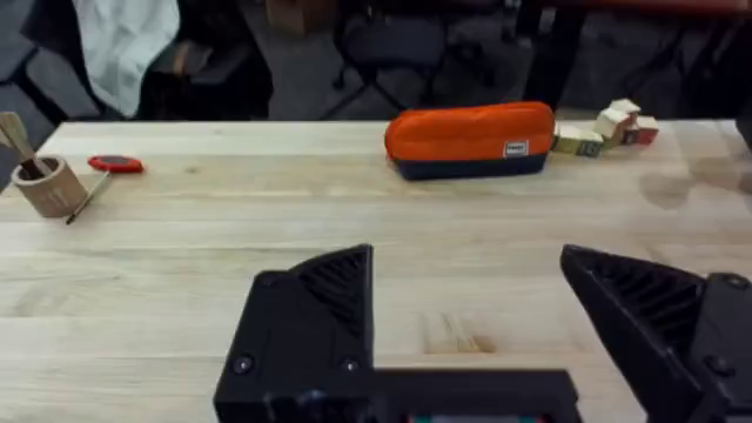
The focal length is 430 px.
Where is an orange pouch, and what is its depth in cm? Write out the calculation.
Position in the image: (471, 134)
Edges: (386, 148), (553, 135)
Size in pixels = √((553 - 386)² + (148 - 135)²) = 168 px
True size ≈ 23.4 cm
Depth = focal length · true size / size in pixels = 430 · 23.4 / 168 = 59.9 cm
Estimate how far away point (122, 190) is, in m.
0.596
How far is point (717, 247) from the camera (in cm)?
52.0
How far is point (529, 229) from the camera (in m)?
0.541
